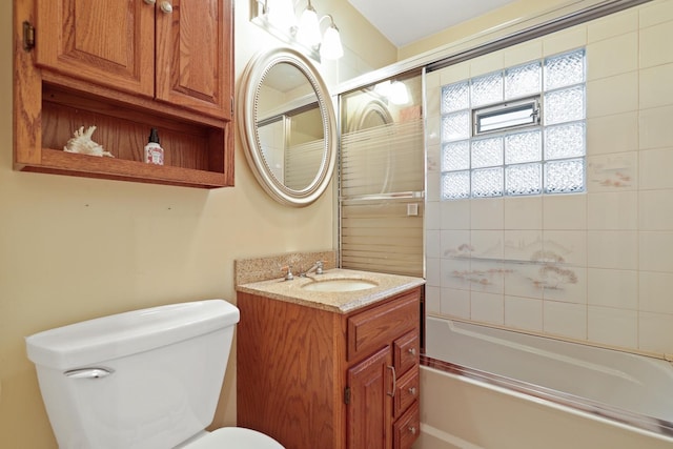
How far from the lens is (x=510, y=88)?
209 centimetres

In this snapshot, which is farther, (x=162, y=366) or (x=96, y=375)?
(x=162, y=366)

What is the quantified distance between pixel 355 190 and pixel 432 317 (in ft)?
3.94

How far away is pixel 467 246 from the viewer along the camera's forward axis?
2.26m

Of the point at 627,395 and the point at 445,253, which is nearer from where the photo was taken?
the point at 627,395

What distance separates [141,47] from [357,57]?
156 centimetres

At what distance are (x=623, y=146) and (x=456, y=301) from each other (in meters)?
1.38

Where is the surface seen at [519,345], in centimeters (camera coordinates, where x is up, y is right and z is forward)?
(-79, 119, 195)

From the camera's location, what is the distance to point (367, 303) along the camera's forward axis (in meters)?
1.06

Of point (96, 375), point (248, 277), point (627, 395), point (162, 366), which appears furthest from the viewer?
point (627, 395)

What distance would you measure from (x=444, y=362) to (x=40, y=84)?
1.73 meters

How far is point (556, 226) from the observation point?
1925 millimetres

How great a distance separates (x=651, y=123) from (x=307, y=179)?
75.6 inches

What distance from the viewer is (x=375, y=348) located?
44.5 inches

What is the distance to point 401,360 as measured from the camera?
1.27 metres

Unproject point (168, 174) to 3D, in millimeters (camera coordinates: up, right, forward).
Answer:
(156, -519, 928)

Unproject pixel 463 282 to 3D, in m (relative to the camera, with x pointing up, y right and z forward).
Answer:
(-0.44, 0.95, 2.26)

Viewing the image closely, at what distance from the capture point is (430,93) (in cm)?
238

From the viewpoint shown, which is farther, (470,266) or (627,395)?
(470,266)

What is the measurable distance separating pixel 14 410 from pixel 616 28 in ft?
10.2

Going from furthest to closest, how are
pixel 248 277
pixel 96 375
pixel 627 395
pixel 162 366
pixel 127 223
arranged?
pixel 627 395 → pixel 248 277 → pixel 127 223 → pixel 162 366 → pixel 96 375

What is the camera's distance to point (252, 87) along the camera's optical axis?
1.33m

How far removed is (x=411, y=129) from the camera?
167 centimetres
